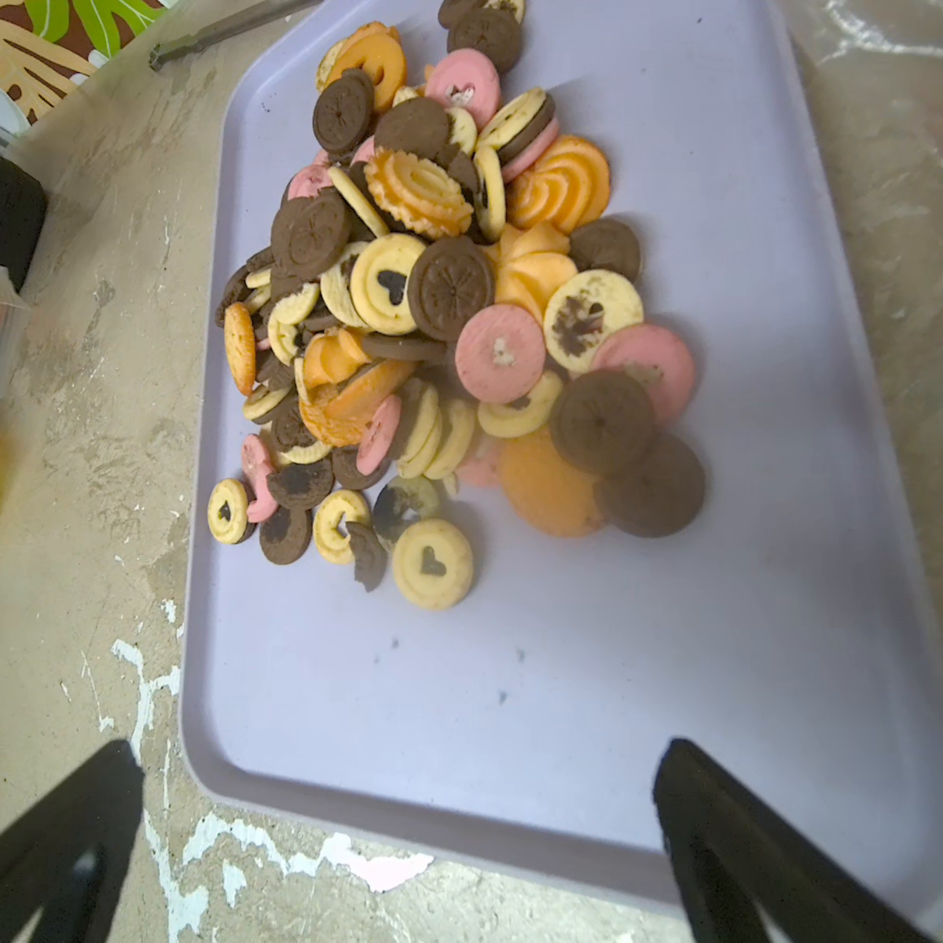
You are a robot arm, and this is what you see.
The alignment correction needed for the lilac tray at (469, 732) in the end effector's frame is 25 mm right and 69 mm down.
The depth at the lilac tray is 182 mm.
